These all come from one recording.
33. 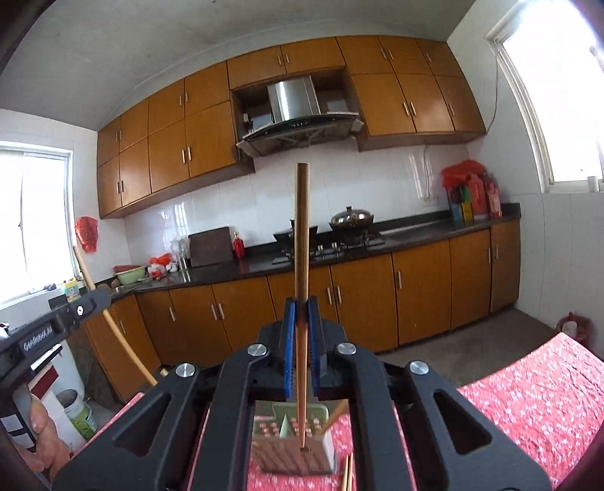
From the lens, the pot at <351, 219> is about 1.48m away.
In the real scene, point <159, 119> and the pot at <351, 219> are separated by 1.78m, point to point.
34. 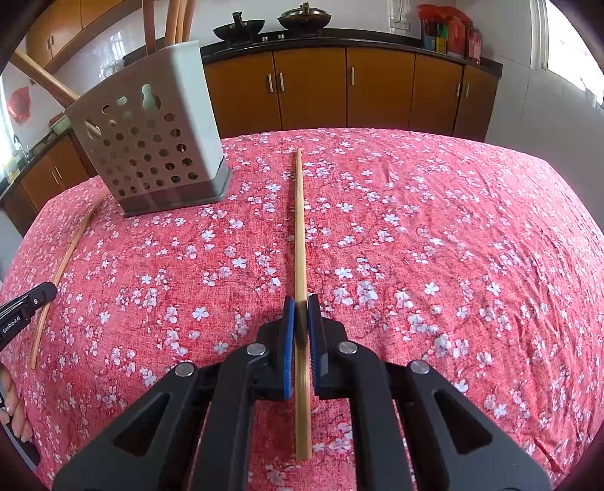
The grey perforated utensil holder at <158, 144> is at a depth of 0.15m.
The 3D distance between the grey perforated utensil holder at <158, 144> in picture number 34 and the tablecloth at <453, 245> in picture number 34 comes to 0.24m.
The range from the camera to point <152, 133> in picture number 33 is 1.51m.
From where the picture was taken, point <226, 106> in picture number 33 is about 1.45m away.
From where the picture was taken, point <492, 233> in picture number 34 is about 0.16m away.
